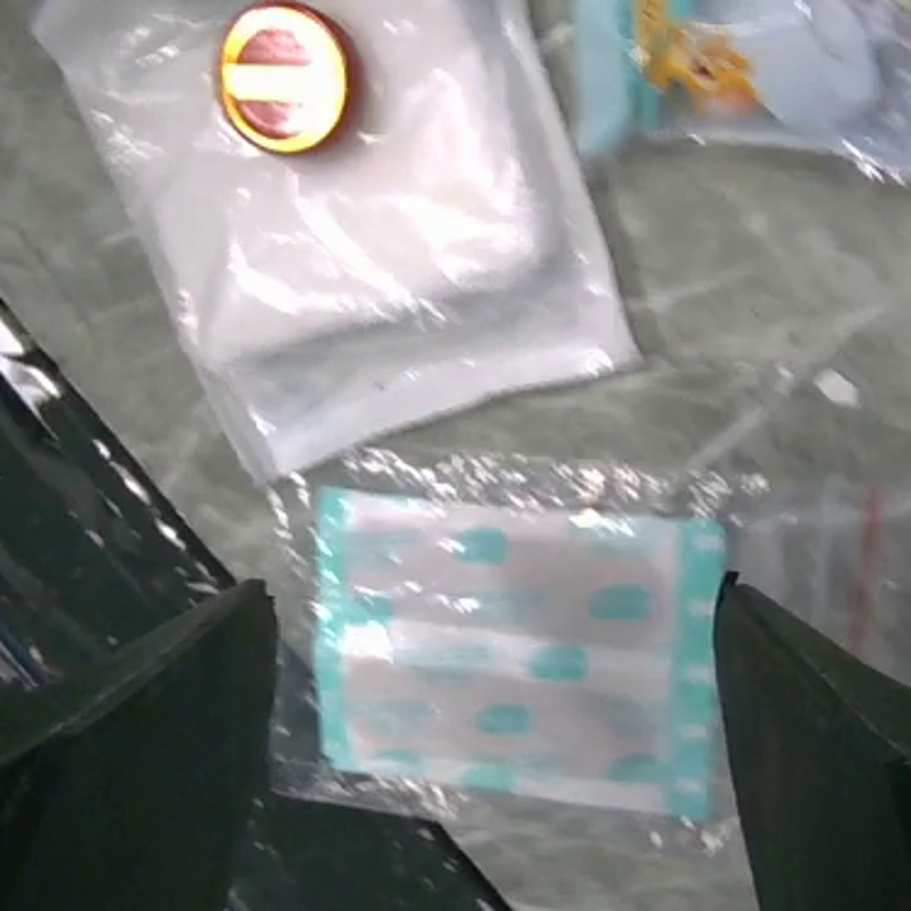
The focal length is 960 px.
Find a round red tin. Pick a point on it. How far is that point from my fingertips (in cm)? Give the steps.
Where the fingertips would meet: pixel (494, 603), depth ≈ 14.9 cm
Round red tin: pixel (286, 79), depth ≈ 16.8 cm
Forward = object depth − fingertip depth = 16.8 − 14.9 = 1.9 cm
Right of the fingertips ≈ -3.7 cm
Down from the fingertips ≈ -8.9 cm
Total distance = √(forward² + right² + down²) = √(1.9² + (-3.7)² + (-8.9)²) = 9.8 cm
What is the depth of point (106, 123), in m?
0.192
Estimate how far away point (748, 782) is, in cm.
12.4
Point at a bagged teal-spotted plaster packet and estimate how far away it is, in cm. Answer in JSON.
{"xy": [516, 648], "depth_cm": 20.8}
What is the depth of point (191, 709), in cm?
10.9
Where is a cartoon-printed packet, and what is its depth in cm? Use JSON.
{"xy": [853, 25], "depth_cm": 14.9}
